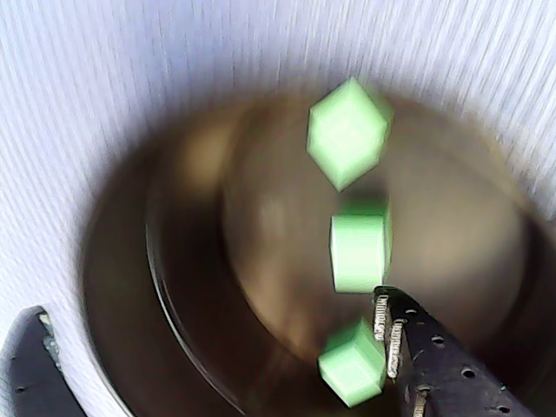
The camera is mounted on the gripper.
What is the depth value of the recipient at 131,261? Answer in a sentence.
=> That's 222 millimeters.
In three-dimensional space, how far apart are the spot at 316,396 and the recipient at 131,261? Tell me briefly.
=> 131 millimeters or so.
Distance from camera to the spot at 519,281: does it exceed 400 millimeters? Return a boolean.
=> False
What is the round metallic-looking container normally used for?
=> Holding things
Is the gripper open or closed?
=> Open
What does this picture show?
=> Three light green blocks appear in front of a shiny, brownish round container on a pale surface, with dark gripper fingers at the lower edges.
